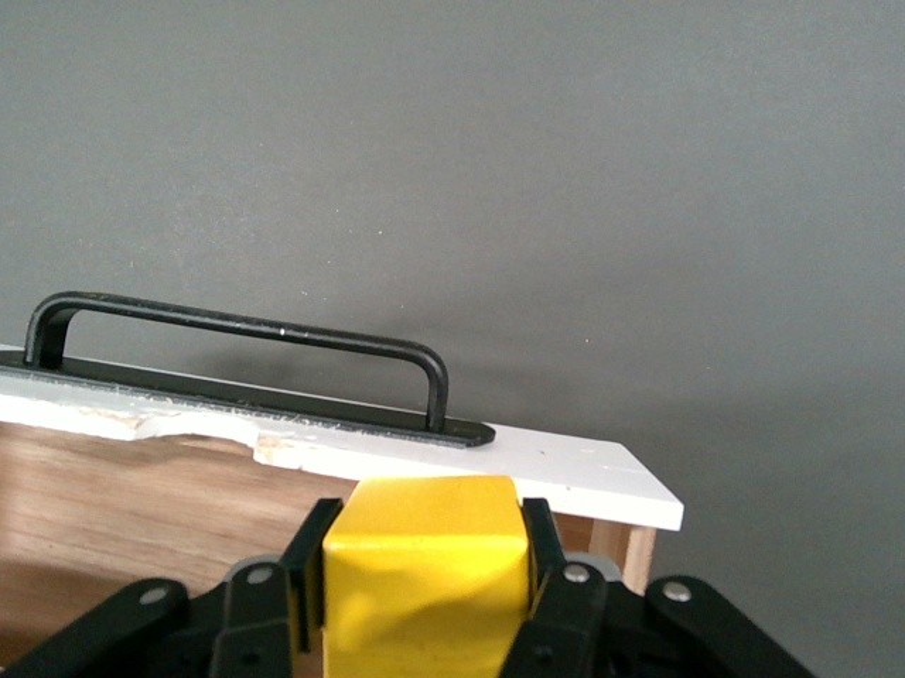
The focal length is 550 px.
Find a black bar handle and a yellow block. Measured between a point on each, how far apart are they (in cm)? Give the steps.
Black bar handle: pixel (45, 339), depth ~ 21.0 cm
Yellow block: pixel (426, 554), depth ~ 12.6 cm
Offset in the image plane ~ 16.0 cm
Depth offset = 21.0 - 12.6 = 8.4 cm
Distance = sqrt(offset in the image plane**2 + depth offset**2) = sqrt(16.0**2 + 8.4**2) = 18.1 cm
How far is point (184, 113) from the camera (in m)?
0.353
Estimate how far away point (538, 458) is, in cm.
20.4
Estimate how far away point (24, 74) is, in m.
0.353
